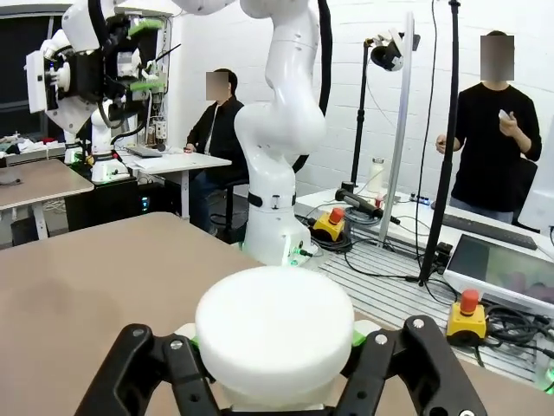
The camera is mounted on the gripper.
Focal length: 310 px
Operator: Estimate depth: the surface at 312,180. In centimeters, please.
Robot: About 311.6 cm.
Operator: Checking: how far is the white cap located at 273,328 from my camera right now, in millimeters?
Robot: About 97 mm.
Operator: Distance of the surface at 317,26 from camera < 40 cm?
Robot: No.
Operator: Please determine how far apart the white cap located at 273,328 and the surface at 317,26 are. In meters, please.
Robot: About 0.713 m.
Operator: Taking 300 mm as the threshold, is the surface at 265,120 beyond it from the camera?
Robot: Yes.
